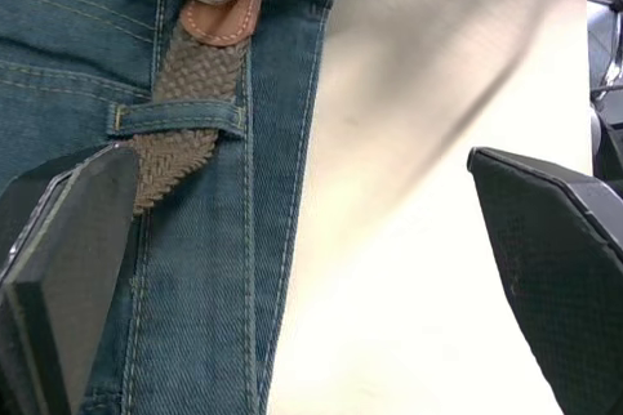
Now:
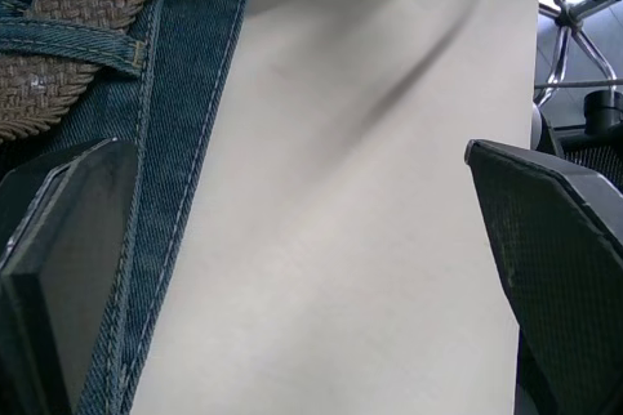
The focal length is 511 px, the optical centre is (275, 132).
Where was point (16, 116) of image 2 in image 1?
[150, 189]
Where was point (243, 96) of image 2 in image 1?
[324, 141]
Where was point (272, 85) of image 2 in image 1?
[349, 128]
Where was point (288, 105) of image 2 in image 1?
[365, 144]
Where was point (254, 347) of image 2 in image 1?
[361, 370]
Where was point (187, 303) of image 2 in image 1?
[298, 334]
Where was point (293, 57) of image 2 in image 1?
[364, 99]
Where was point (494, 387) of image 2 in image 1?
hidden
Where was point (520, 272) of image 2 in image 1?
on the gripper
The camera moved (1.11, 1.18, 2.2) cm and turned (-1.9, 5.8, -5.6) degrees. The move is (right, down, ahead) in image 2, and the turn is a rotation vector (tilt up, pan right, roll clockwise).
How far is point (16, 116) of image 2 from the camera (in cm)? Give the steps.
In image 1: (150, 189)
Lens distortion: small
Without the rotation = (150, 189) rotated by (1.9, -5.8, 5.6) degrees = (90, 158)
Shift in x = 90 - 16 = 74 px
Pixels from centre = 90 - 275 = -185 px
Depth = (focal length * move right - pixels from centre * move ahead) / shift = (511 * 1.11 - (-185) * 2.2) / 74 = (567.21 - (-407)) / 74 = 974.21 / 74 = 13.2 cm
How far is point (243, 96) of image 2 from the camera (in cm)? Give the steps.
In image 1: (324, 141)
Lens distortion: small
Without the rotation = (324, 141) rotated by (1.9, -5.8, 5.6) degrees = (272, 126)
Shift in y = 126 - 96 = 30 px
Pixels from centre = 126 - 132 = -6 px
Depth = (focal length * move down - pixels from centre * move ahead) / shift = (511 * 1.18 - (-6) * 2.2) / 30 = (602.98 - (-13.2)) / 30 = 616.18 / 30 = 20.5 cm
